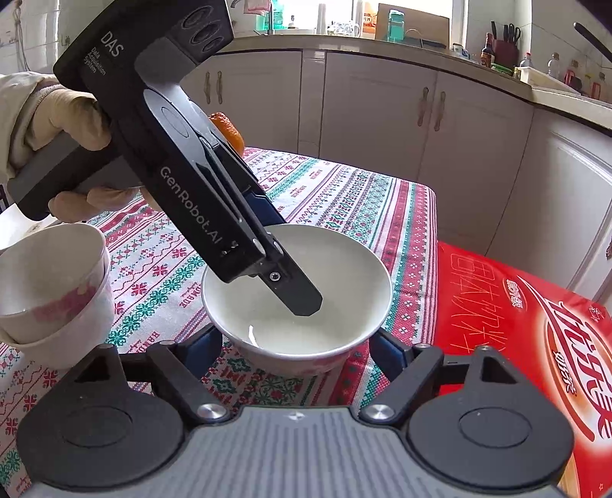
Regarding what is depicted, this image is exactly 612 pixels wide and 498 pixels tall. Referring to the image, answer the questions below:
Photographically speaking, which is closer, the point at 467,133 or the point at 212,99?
the point at 467,133

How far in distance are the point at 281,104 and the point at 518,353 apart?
1.05 meters

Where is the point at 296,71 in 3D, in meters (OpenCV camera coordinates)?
(0.000, -0.685, 0.858)

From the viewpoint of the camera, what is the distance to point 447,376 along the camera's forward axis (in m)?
0.09

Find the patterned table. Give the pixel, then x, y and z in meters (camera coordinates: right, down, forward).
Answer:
[344,199], at (0.063, -0.084, 0.368)

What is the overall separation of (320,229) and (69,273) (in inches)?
8.34

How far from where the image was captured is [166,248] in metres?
0.27

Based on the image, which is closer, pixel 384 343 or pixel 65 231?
pixel 384 343

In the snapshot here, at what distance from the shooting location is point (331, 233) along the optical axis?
0.18 meters

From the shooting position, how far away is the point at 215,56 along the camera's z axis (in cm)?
88.7

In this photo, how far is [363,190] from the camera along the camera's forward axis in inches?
15.67

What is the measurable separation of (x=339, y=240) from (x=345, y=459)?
0.15 metres

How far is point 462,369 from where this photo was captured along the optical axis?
0.08 meters

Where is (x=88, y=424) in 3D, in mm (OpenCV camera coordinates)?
(-45, 35, 42)

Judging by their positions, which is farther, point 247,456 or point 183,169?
point 183,169

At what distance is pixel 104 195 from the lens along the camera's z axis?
132mm

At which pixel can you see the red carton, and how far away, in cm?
(515, 306), 23.5 cm

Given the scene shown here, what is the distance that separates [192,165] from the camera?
9.4 cm
